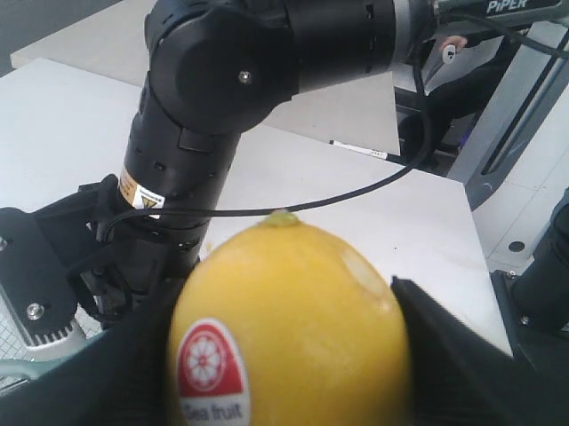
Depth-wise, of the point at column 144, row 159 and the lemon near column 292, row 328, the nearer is the lemon near column 292, row 328.
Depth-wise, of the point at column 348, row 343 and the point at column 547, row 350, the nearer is the point at column 348, row 343.
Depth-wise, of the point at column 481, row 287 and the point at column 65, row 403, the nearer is the point at column 65, row 403.
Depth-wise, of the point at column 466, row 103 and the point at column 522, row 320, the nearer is the point at column 522, row 320.
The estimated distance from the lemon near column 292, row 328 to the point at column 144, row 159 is 18 cm.
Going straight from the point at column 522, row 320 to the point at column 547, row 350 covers 4 cm.
